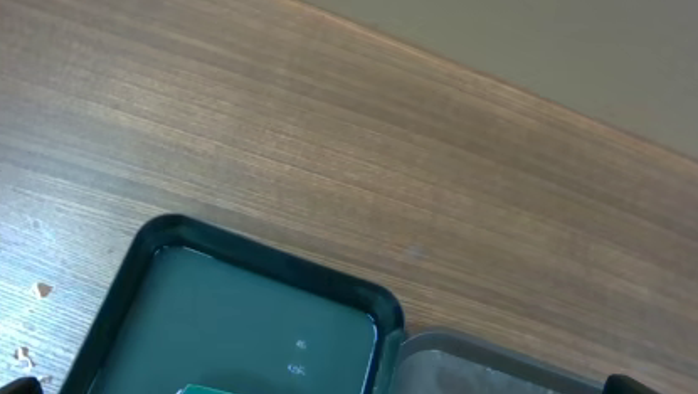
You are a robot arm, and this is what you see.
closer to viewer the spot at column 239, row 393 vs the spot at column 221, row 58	the spot at column 239, row 393
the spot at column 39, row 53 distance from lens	43.7 centimetres
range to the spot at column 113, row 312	34.4 centimetres
